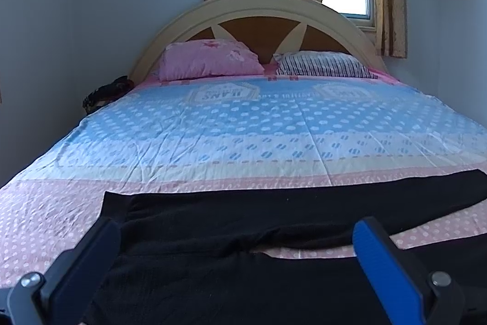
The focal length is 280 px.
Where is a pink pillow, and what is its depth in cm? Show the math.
Pixel: (193, 59)
Edges: (160, 62), (256, 55)
Span in pixels = √((256 − 160)² + (62 − 55)²) = 96 px
Actual span ≈ 57.6 cm
Depth = focal length × actual span / span in pixels = 280 × 57.6 / 96 = 168.0 cm
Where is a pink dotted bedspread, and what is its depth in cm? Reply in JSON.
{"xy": [35, 218], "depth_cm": 43.6}
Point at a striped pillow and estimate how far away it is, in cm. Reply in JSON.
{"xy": [312, 63], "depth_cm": 164.4}
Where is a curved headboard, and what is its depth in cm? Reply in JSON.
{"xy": [269, 22], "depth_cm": 184.4}
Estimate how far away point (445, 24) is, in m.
1.741
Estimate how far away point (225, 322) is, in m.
0.267
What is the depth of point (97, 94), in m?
1.674
